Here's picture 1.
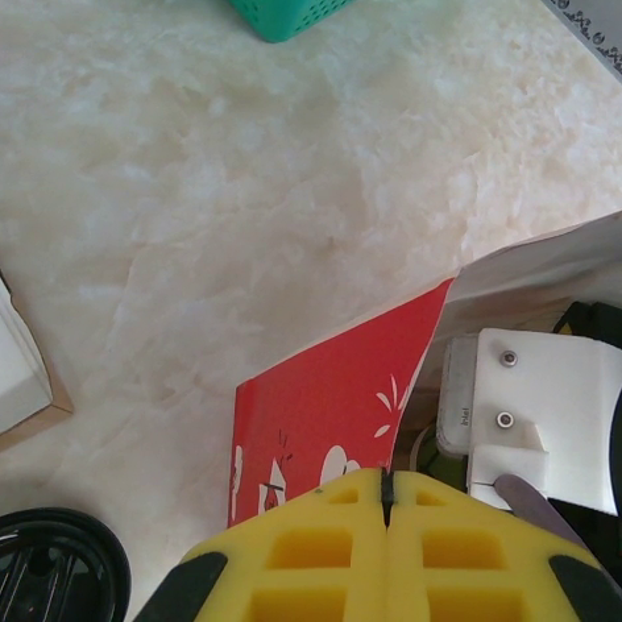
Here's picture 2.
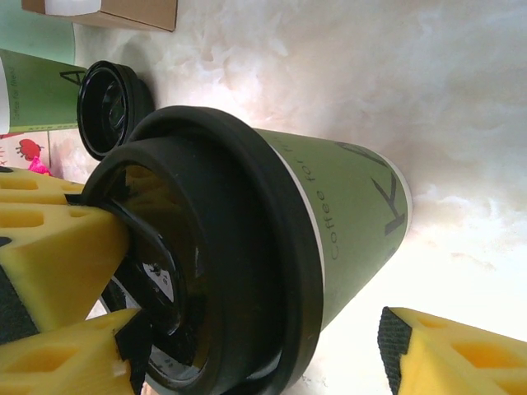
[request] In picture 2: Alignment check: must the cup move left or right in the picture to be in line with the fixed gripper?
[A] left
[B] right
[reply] [B]
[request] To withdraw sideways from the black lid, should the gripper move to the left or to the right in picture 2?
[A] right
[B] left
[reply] [A]
